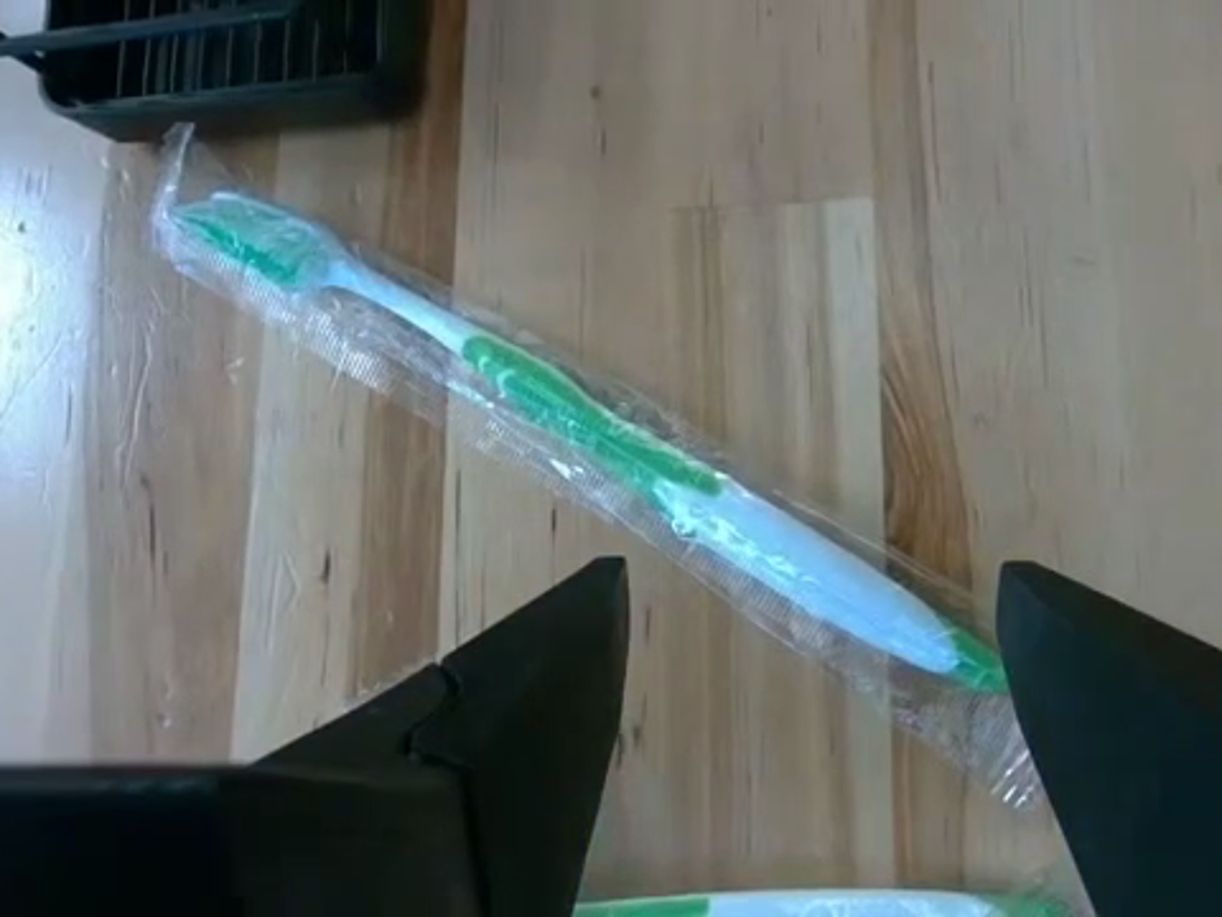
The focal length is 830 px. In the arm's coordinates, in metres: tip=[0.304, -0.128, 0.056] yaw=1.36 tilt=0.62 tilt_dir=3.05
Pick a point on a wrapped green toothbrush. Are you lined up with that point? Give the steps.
Wrapped green toothbrush: at (581, 436)
Spot straight below the gripper: (810, 633)
Gap right in the image: about -0.043 m
Gap up in the image: about 0.037 m
Image right, in the arm's axes = (cos(yaw), sin(yaw)) = (cos(1.36), sin(1.36)) = (0.209, 0.978)
Image up, in the arm's axes = (-sin(yaw), cos(yaw)) = (-0.978, 0.209)
Move = gap right * image right + gap up * image up = -0.043 * (0.209, 0.978) + 0.037 * (-0.978, 0.209) = (-0.045, -0.034) m
Target = tip + move = (0.304, -0.128) + (-0.045, -0.034) = (0.259, -0.162) m
Distance to move = sqrt((-0.045)^2 + (-0.034)^2) = 0.056 m
Lined up (within 0.02 m)? 0.056 >= 0.02, so no
